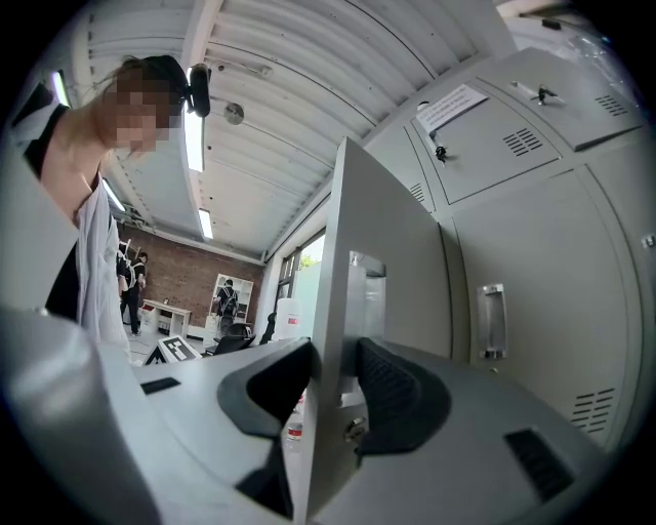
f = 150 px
the panel seen at (x=380, y=247) depth estimate ... 13.2 cm.
Euclidean the surface at (x=357, y=352)–the panel seen at (x=380, y=247) ... 8.7 cm.
the surface at (x=298, y=164) range from camera ... 174.5 cm.
Euclidean distance the surface at (x=336, y=129) to the surface at (x=243, y=239) ... 352.8 cm.
